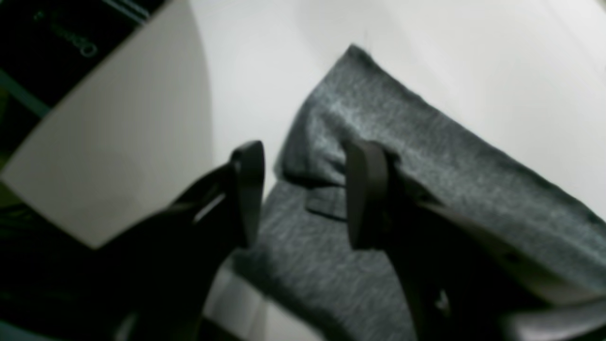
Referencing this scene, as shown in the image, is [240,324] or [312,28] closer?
[240,324]

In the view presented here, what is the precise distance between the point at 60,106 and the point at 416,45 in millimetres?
300

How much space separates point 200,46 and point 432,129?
20.8 centimetres

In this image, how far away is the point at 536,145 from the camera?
23.6 centimetres

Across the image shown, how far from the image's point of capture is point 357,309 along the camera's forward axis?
168 mm

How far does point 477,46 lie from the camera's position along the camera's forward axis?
264 mm

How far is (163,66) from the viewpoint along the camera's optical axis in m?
0.202

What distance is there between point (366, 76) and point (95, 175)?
8.61 inches

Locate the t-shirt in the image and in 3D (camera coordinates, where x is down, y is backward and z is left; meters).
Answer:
(426,156), at (-0.014, -0.219, -0.101)

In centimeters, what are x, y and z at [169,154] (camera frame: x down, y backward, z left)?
(-1.3, -18.1, 9.7)

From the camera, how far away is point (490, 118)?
236mm

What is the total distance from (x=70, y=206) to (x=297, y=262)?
0.488 feet

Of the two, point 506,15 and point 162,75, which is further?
point 506,15

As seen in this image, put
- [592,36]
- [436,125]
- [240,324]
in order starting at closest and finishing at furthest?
[240,324] → [436,125] → [592,36]

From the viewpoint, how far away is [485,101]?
241 millimetres

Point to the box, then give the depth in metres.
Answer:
[60, 47], 0.642 metres

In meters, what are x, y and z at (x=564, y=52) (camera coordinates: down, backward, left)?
(-0.137, -0.285, -0.290)

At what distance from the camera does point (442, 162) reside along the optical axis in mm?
219

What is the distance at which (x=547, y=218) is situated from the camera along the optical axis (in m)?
0.215
